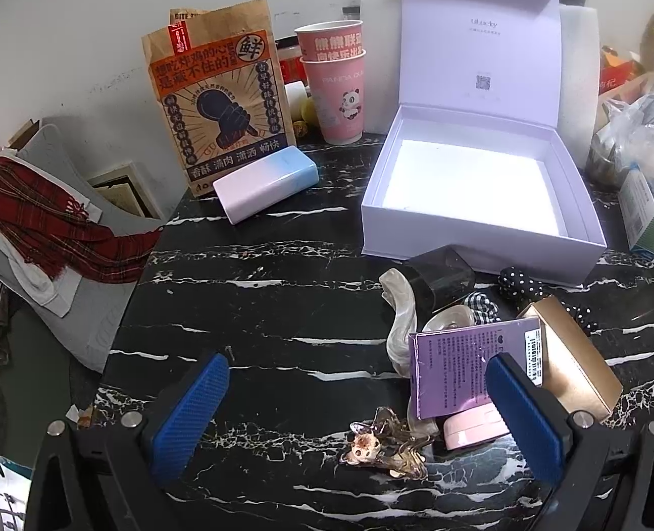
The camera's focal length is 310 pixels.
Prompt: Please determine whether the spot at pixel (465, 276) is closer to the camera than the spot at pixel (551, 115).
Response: yes

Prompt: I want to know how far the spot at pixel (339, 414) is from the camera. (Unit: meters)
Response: About 0.203 metres.

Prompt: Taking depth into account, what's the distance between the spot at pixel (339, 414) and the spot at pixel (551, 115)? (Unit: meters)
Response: My estimate is 0.430 metres.

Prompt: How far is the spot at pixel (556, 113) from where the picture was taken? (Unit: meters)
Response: It's 0.289 metres away.

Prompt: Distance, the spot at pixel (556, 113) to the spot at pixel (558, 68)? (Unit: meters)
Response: That's roughly 0.066 metres.

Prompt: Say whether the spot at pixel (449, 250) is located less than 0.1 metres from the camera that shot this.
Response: no

